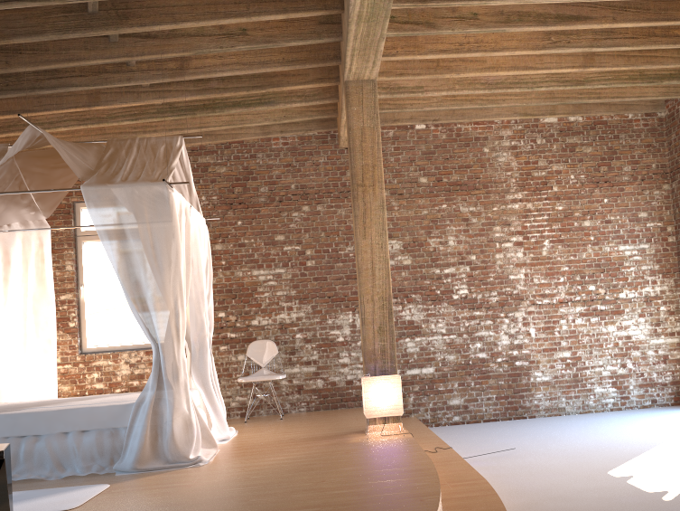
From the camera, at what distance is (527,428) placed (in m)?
8.63

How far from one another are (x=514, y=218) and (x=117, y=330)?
4.95 m

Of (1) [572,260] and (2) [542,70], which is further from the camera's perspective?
(1) [572,260]

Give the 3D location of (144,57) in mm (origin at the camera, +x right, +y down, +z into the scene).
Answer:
(-1606, -1628, 6806)

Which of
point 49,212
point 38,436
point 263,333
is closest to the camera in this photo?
point 38,436

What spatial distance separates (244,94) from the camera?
8575 mm

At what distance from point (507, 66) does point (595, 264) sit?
3000 millimetres

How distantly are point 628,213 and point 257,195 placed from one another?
4.60 m

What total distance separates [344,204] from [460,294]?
1.78 metres

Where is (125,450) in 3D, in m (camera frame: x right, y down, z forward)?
(-1.54, 1.41, 5.83)

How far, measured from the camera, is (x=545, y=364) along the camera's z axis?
9558 mm

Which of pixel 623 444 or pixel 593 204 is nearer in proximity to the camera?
pixel 623 444

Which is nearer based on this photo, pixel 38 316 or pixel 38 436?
pixel 38 436

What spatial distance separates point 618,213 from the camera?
9776 mm

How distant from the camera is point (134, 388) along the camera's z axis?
9.45 metres

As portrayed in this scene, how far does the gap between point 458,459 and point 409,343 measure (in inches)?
139

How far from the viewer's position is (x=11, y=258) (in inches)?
311

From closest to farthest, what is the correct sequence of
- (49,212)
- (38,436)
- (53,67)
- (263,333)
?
(38,436)
(53,67)
(49,212)
(263,333)

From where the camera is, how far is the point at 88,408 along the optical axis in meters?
6.00

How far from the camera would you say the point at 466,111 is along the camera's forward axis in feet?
32.2

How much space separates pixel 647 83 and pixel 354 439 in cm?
518

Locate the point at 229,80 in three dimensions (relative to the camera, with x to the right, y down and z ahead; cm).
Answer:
(-107, -171, 798)

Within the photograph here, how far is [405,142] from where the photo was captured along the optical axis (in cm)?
982
